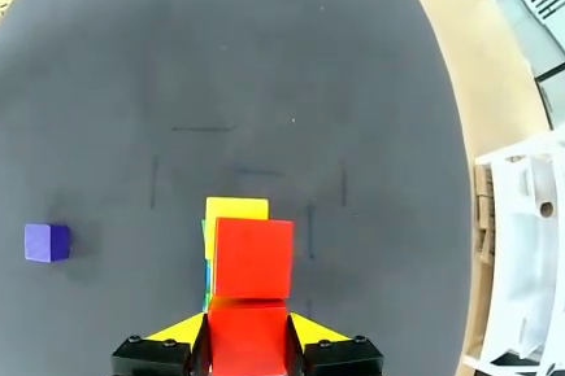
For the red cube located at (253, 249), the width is 3 cm.
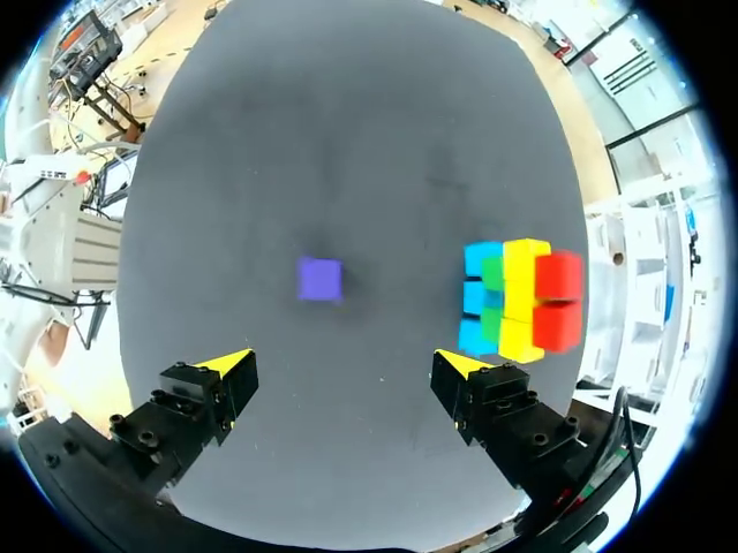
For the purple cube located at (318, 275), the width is 3 cm.
